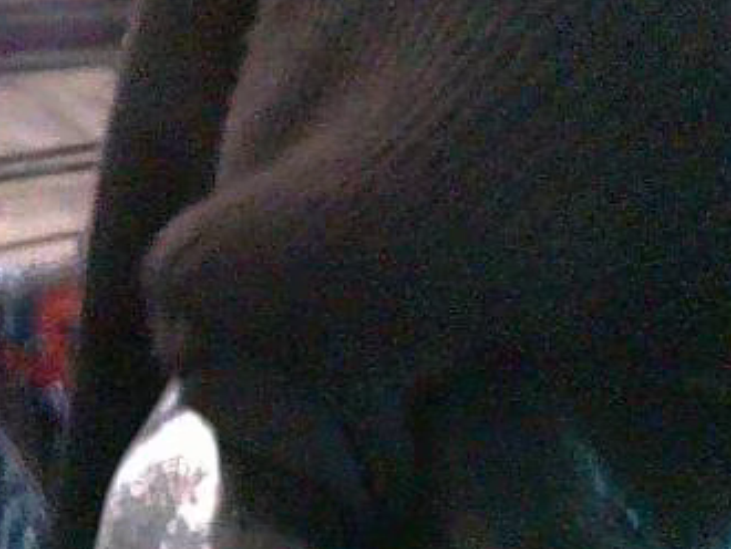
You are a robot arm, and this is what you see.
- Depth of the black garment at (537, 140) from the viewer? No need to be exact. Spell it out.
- Six centimetres.
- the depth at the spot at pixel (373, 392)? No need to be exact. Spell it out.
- Seven centimetres.
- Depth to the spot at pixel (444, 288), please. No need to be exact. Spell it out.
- Six centimetres.
